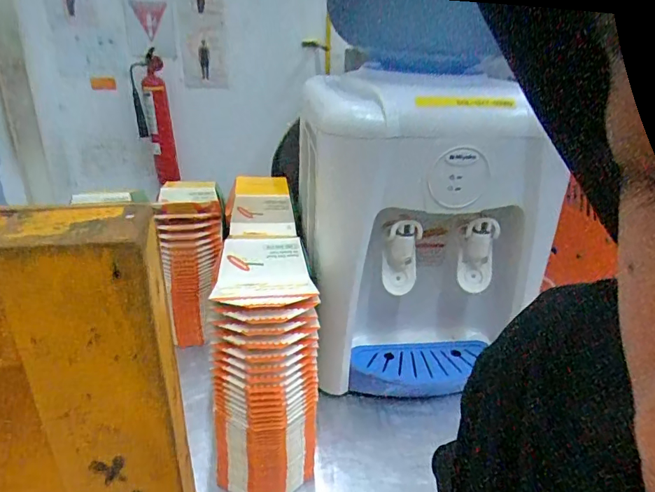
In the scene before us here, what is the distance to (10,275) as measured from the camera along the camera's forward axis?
171 mm

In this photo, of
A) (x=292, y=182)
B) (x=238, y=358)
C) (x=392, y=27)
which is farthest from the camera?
(x=292, y=182)

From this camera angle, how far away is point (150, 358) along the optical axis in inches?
7.90

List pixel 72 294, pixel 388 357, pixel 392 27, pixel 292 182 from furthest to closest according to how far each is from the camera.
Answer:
pixel 292 182, pixel 388 357, pixel 392 27, pixel 72 294

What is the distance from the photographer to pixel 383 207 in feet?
1.747

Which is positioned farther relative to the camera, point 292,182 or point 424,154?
point 292,182

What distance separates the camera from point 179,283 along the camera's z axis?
2.292 ft

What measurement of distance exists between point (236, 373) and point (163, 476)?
8.71 inches

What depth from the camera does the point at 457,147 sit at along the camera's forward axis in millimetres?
516

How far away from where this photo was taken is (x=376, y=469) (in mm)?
553

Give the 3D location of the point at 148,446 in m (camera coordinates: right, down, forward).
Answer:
(-0.085, 0.095, 0.221)

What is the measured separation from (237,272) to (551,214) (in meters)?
0.386

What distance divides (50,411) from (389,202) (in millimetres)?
399

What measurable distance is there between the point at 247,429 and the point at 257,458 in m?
0.036

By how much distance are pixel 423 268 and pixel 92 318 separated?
0.489 meters

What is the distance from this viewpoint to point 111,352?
19.3cm

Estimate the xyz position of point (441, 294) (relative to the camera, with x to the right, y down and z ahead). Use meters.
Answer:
(0.160, 0.068, 0.654)

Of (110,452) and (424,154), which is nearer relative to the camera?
(110,452)

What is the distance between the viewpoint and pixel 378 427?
1.993 feet

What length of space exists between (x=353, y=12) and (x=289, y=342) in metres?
0.372

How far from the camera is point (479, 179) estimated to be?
0.532m

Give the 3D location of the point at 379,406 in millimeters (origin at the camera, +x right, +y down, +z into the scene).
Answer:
(71, 219, 636)

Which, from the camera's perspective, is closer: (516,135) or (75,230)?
(75,230)
